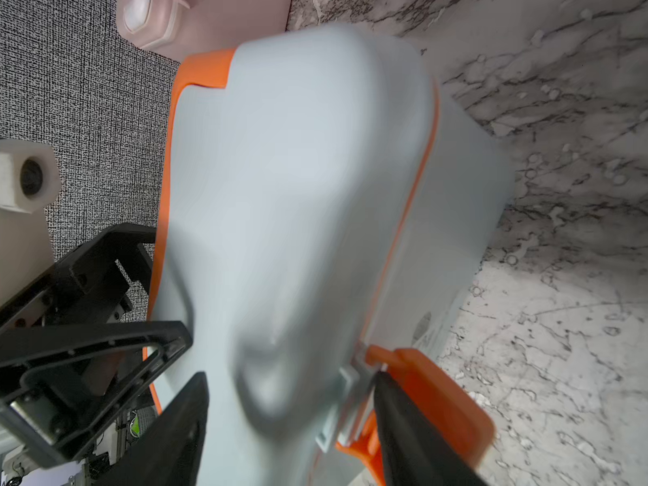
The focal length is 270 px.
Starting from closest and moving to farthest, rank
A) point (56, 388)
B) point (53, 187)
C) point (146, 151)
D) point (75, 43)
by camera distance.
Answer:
1. point (56, 388)
2. point (53, 187)
3. point (75, 43)
4. point (146, 151)

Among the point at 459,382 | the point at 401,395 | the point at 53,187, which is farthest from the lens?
the point at 459,382

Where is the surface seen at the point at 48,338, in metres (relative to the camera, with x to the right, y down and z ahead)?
(-0.122, 0.040, 0.107)

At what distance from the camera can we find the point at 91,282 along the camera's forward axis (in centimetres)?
16.7

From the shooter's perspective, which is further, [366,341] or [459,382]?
[459,382]

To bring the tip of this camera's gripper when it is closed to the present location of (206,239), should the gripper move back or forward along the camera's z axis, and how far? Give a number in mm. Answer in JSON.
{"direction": "forward", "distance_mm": 19}

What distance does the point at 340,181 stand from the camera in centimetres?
6.8

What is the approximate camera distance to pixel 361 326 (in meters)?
0.093

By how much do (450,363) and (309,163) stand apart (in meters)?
0.186

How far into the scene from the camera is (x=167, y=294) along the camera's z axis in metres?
0.151

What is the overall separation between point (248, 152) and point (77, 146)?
24.73 inches

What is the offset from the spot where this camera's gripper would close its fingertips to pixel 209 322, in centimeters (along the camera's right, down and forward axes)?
(-4.2, -1.4, 2.5)

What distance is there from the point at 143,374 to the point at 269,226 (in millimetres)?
104

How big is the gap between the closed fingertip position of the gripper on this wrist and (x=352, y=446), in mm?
29

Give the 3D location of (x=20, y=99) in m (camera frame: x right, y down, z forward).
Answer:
(-0.532, -0.235, 0.407)

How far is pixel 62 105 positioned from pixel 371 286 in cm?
67.3

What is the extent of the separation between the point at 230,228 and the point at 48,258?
140 mm

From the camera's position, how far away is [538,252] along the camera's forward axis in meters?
0.171

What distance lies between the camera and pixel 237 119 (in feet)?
0.300

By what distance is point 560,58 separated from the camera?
0.164 metres

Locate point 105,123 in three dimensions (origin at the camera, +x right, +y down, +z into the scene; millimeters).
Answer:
(-451, -230, 503)

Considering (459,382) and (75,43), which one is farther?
(75,43)

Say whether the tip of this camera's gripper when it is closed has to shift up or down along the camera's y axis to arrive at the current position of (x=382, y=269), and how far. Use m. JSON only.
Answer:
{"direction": "up", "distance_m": 0.041}

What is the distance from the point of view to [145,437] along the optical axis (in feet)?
0.205

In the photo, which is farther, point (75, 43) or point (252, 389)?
point (75, 43)

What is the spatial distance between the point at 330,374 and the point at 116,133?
26.25 inches

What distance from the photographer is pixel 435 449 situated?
2.64 inches
